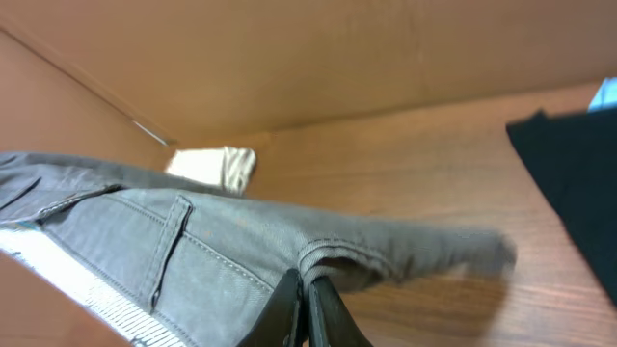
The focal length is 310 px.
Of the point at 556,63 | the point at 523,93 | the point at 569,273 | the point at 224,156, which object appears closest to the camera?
the point at 569,273

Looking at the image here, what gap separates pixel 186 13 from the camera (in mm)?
616

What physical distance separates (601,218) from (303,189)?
1.747 ft

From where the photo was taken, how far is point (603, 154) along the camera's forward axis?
0.499 meters

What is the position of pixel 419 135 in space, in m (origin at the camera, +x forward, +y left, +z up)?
(0.686, -0.251, 0.081)

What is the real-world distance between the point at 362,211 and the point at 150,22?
1.947ft

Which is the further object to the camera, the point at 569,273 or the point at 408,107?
the point at 408,107

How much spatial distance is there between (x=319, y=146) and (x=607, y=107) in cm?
55.5

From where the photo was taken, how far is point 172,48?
703mm

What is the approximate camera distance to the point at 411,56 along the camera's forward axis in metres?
0.617

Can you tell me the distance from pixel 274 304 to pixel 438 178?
24.07 inches

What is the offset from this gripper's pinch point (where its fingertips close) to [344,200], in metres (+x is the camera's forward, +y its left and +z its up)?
(0.592, -0.085, -0.028)

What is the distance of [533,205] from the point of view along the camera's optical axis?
0.518 m

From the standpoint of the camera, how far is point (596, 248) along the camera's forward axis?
442 millimetres

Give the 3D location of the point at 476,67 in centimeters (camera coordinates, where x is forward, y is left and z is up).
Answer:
(61.2, -33.7, 20.6)

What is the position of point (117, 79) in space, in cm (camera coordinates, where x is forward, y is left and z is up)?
(84.0, 51.1, 25.1)

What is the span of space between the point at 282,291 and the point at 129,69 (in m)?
0.893

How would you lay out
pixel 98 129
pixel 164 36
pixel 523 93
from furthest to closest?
1. pixel 98 129
2. pixel 164 36
3. pixel 523 93

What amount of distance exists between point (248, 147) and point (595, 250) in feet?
2.549

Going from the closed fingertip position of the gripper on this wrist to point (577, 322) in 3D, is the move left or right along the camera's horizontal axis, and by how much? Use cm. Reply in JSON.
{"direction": "right", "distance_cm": 37.2}

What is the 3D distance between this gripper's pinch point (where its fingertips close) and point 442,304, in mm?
500

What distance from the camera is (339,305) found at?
0.069 metres

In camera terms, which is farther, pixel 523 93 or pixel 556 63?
pixel 523 93

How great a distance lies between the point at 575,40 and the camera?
52.9 cm

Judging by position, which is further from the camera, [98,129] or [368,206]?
[98,129]

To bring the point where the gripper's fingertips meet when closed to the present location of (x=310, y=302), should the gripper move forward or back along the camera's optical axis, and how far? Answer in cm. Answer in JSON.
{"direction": "back", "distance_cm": 2.1}

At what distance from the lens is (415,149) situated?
2.209ft
